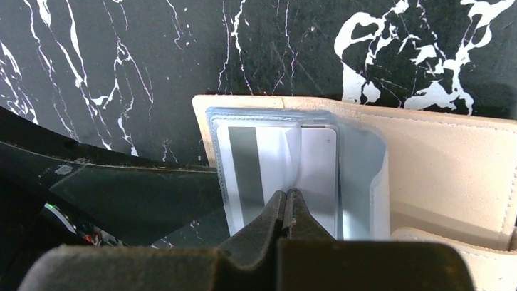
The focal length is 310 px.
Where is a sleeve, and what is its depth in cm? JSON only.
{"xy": [359, 192], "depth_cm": 14.1}
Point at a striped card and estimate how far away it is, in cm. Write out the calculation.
Position in the image: (242, 172)
Endpoints: (222, 180), (336, 180)
Span in the image = 336 - 222 = 114 px
Physical span: about 5.7 cm
Depth = focal length * physical span / span in the image = 310 * 5.7 / 114 = 15.5 cm
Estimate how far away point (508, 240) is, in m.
0.12
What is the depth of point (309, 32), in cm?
13.0
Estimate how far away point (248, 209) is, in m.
0.16
